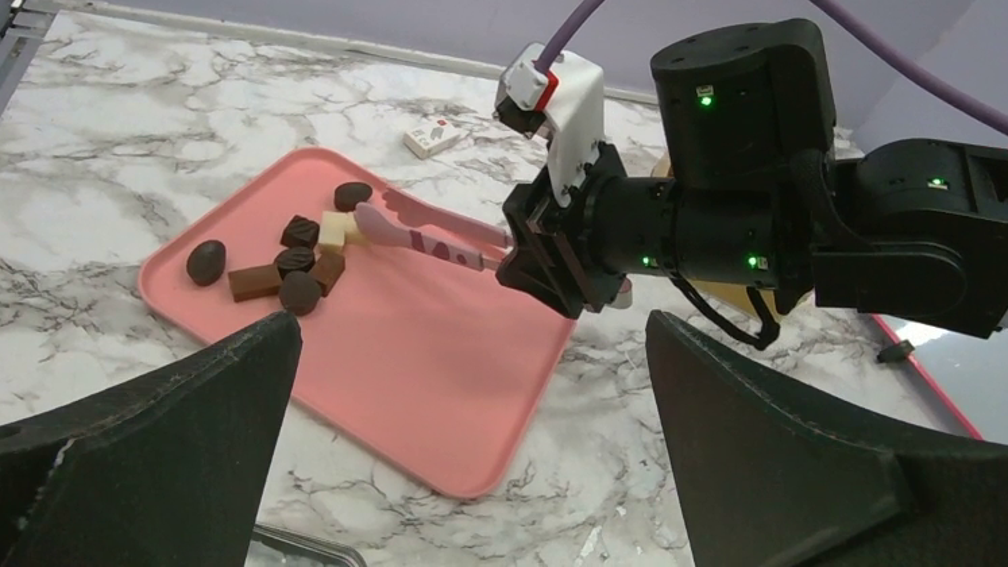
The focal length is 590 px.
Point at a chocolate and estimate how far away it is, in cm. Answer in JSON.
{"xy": [205, 263], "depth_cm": 43.4}
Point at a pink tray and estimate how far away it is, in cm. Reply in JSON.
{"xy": [432, 347], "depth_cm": 47.1}
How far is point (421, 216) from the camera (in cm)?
55.3
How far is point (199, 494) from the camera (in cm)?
9.7
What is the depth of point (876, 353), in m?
0.64
